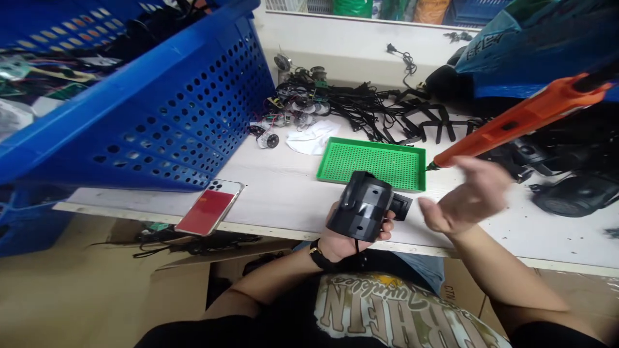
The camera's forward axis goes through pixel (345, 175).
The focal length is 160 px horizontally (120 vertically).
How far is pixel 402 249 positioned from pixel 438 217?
0.653ft

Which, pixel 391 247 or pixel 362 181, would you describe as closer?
pixel 362 181

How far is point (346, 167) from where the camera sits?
15.16 inches

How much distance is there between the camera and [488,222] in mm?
353

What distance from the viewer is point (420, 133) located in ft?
1.438

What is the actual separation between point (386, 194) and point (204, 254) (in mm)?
1013

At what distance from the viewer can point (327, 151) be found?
39.5 cm

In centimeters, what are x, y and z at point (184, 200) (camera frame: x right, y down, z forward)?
(-35.2, 7.2, 34.1)

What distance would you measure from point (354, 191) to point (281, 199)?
8.78 inches

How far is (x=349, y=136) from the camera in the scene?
0.428 meters

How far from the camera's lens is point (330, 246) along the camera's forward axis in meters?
0.253

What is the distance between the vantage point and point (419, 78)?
21.38 inches

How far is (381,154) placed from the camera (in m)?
0.403

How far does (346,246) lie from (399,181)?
22.3 cm

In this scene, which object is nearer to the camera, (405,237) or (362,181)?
(362,181)

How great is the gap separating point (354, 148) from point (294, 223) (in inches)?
10.86

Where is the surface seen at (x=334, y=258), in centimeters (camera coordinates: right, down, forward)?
(-1.8, 17.8, 25.4)

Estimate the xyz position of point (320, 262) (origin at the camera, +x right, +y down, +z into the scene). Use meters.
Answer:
(-0.041, 0.189, 0.256)

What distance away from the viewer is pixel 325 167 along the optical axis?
1.249ft

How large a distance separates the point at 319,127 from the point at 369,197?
0.982 feet
